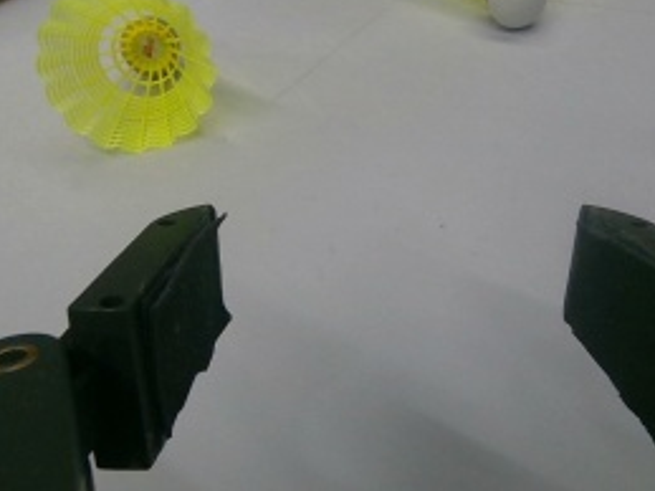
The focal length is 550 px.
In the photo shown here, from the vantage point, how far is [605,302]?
0.286 ft

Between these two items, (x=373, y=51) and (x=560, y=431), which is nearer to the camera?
(x=560, y=431)

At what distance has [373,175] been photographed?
0.634 ft

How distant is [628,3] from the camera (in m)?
0.26

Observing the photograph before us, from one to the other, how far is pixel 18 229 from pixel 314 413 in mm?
134

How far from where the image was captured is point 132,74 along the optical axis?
0.25 meters

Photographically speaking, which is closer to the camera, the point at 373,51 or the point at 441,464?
the point at 441,464

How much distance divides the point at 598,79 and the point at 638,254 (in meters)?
0.17

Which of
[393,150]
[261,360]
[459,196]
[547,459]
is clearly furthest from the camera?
[393,150]

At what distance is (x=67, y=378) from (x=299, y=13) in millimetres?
274

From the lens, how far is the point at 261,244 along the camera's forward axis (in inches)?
6.99

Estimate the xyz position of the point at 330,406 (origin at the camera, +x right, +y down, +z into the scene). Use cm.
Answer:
(0.1, 3.9, 13.5)

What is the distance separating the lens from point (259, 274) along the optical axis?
16.8cm

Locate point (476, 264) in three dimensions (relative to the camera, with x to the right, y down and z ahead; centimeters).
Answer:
(4.4, 0.5, 15.9)

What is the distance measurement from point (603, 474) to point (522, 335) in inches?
1.45

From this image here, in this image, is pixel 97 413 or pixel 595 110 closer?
pixel 97 413

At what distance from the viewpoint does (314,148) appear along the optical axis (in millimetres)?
210

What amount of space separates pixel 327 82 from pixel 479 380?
156 millimetres

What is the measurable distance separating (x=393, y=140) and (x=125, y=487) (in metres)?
0.14

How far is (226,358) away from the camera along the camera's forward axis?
0.487 ft

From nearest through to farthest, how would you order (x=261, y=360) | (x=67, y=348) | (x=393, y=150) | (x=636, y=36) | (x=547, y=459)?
(x=67, y=348) → (x=547, y=459) → (x=261, y=360) → (x=393, y=150) → (x=636, y=36)

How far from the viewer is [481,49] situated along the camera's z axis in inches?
9.66

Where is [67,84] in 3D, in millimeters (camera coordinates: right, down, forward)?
(-101, -63, 216)
